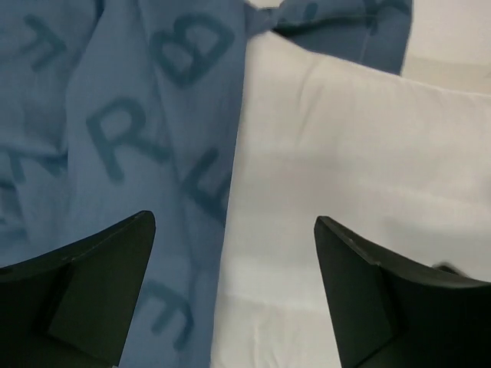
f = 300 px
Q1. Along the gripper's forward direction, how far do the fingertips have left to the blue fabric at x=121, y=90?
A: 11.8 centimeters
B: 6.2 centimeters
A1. A: 11.8 centimeters

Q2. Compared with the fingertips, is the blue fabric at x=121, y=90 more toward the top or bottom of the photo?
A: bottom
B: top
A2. B: top

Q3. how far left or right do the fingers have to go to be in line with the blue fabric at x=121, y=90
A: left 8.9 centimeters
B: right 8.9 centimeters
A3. A: left 8.9 centimeters

